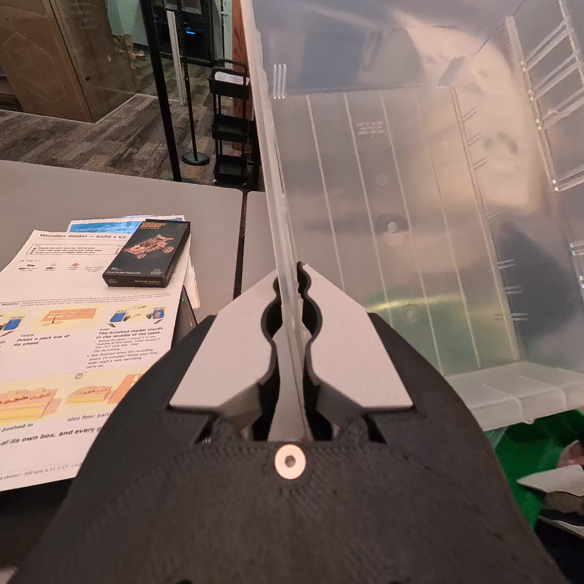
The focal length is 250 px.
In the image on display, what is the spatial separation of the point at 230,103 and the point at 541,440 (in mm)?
4625

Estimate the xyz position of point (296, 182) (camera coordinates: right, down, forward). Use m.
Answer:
(0.004, -0.089, 0.200)

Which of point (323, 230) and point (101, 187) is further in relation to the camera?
point (101, 187)

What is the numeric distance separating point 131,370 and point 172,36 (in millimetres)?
4173

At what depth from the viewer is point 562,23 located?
163 mm

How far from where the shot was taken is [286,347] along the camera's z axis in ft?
1.318

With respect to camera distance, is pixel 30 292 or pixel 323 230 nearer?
pixel 323 230

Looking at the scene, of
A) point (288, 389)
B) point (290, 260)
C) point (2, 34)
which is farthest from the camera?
point (2, 34)

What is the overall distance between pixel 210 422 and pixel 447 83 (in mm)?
305

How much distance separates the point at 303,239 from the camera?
0.196m

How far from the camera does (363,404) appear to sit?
63mm

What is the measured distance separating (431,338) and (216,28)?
247.71 inches

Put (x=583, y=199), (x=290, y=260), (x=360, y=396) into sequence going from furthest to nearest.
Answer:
(x=583, y=199), (x=290, y=260), (x=360, y=396)

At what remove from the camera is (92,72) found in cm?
236.8

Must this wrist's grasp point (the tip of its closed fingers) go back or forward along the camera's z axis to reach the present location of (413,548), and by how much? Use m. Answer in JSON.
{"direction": "back", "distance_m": 0.113}

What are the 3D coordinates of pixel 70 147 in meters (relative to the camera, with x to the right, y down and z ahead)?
(-1.845, -1.203, 2.042)

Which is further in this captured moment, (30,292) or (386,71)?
(30,292)

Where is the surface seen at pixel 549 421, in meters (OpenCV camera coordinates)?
(0.355, 0.179, 0.338)

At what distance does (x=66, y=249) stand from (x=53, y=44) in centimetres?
286.0

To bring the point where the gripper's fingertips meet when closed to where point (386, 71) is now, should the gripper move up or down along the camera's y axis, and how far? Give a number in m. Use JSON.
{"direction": "up", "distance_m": 0.171}

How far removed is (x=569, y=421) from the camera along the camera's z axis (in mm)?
336

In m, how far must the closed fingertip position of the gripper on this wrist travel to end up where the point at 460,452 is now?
0.116

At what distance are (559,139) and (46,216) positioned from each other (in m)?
0.773

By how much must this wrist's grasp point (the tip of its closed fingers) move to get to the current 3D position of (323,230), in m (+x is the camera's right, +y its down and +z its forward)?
(0.026, -0.034, 0.046)

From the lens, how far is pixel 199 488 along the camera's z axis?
46 mm

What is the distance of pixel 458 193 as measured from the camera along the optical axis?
21.0 cm

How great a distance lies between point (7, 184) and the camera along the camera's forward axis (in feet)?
1.815
